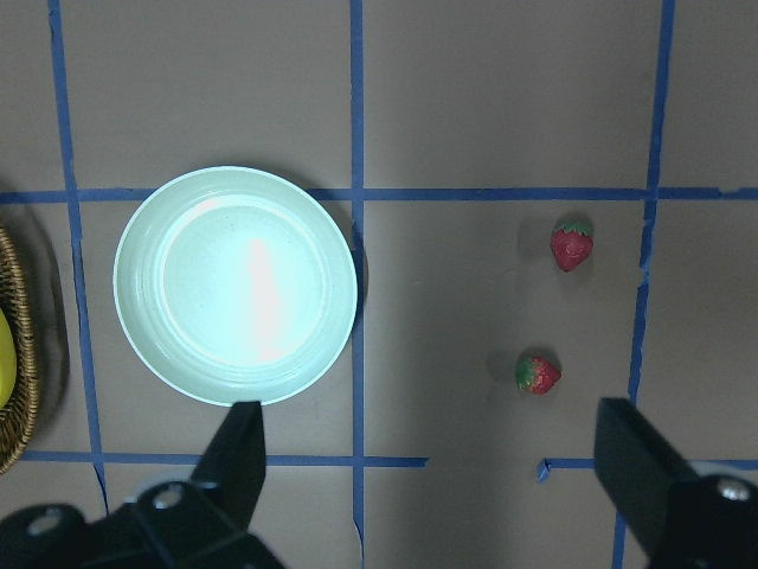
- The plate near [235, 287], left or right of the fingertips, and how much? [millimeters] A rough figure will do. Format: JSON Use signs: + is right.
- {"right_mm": -147}
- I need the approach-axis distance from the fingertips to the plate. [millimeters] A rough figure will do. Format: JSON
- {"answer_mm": 303}
